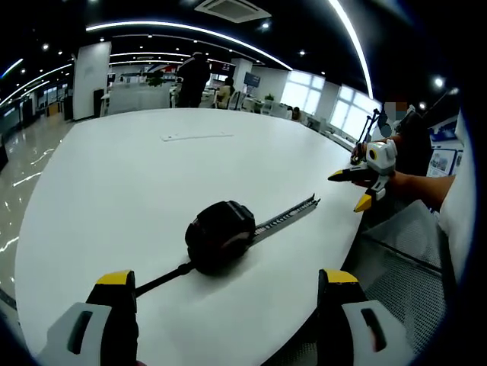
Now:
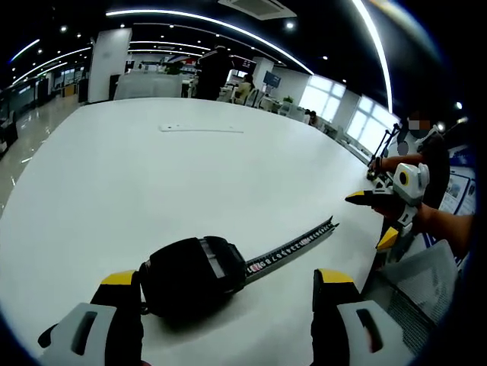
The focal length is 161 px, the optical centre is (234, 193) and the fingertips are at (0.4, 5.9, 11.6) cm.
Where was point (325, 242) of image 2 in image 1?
[311, 214]
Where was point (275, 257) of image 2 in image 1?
[272, 224]
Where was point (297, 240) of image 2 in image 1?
[287, 212]
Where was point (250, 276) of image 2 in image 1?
[256, 237]
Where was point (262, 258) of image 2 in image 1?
[262, 225]
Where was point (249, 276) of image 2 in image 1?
[256, 237]
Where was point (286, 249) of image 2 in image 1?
[280, 218]
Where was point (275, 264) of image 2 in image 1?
[273, 228]
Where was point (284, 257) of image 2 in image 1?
[279, 223]
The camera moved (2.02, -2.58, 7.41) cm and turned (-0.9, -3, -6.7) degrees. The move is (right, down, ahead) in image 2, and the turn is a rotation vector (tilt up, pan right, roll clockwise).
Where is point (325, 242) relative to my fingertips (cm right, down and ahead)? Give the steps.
In image 1: (311, 214)
Lens distortion: too large to triangulate
Depth: about 24.2 cm
Right of the camera: about 15.9 cm
Down from the camera: about 8.8 cm
From the fingertips = (right, down, depth) - fingertips = (15.9, 8.8, 24.2) - (0.4, 5.9, 11.6) = (15.5, 2.9, 12.6) cm
Would closing now pinch that exact spot? no
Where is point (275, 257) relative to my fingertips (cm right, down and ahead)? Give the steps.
In image 1: (272, 224)
Lens distortion: too large to triangulate
Depth: about 19.4 cm
Right of the camera: about 5.2 cm
Down from the camera: about 8.4 cm
From the fingertips = (right, down, depth) - fingertips = (5.2, 8.4, 19.4) - (0.4, 5.9, 11.6) = (4.8, 2.5, 7.8) cm
Would closing now pinch that exact spot? no
